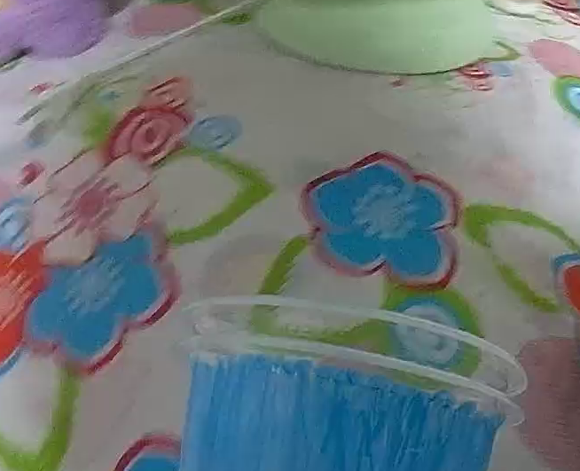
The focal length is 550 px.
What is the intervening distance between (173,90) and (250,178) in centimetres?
9.5

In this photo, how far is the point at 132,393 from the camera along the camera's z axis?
0.21 metres

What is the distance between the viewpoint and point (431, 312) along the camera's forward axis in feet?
0.75

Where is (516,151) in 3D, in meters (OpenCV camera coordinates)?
(0.127, -0.054, 0.293)

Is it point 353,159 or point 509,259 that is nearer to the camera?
point 509,259

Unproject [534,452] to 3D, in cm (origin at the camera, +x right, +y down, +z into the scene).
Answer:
(9.9, 8.3, 19.0)

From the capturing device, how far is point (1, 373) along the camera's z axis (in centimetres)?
21.6

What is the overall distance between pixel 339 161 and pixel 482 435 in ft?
0.68

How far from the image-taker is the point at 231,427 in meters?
0.09

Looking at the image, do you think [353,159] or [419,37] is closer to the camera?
[353,159]

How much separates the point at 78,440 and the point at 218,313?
0.260 ft

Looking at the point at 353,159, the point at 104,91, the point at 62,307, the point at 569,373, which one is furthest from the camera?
the point at 104,91

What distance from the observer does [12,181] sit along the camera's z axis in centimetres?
28.7

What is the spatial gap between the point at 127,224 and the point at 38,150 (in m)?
0.09

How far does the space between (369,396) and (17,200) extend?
26.0 cm

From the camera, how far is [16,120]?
32.2 centimetres

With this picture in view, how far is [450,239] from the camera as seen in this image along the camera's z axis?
25.3 cm

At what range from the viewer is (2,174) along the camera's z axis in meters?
0.29

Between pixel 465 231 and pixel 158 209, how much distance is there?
149mm

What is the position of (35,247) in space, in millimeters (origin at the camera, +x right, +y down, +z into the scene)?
(-129, -1, 257)

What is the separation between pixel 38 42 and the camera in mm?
351

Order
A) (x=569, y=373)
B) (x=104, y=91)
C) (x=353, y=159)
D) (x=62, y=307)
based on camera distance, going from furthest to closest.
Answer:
1. (x=104, y=91)
2. (x=353, y=159)
3. (x=62, y=307)
4. (x=569, y=373)

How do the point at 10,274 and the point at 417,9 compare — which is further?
the point at 417,9
